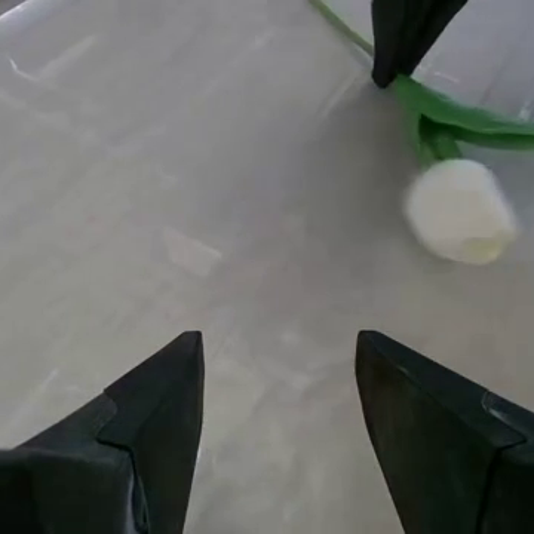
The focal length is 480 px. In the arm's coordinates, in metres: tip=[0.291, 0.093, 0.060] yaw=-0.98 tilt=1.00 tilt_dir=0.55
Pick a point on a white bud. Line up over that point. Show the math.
White bud: pixel (462, 212)
Going straight down, the gripper lands at: (257, 441)
Error right in the image ≈ 0.086 m
Error up in the image ≈ 0.087 m
Image right, in the arm's axes = (cos(yaw), sin(yaw)) = (cos(-0.98), sin(-0.98)) = (0.557, -0.830)
Image up, in the arm's axes = (-sin(yaw), cos(yaw)) = (0.830, 0.557)
Move = error right × image right + error up × image up = 0.086 × (0.557, -0.830) + 0.087 × (0.830, 0.557) = (0.120, -0.023) m
New position = tip + move = (0.291, 0.093) + (0.120, -0.023) = (0.411, 0.070) m
Distance to move = √(0.120² + (-0.023)²) = 0.122 m
Lined up to begin with (within 0.02 m)? 0.122 ≥ 0.02, so no
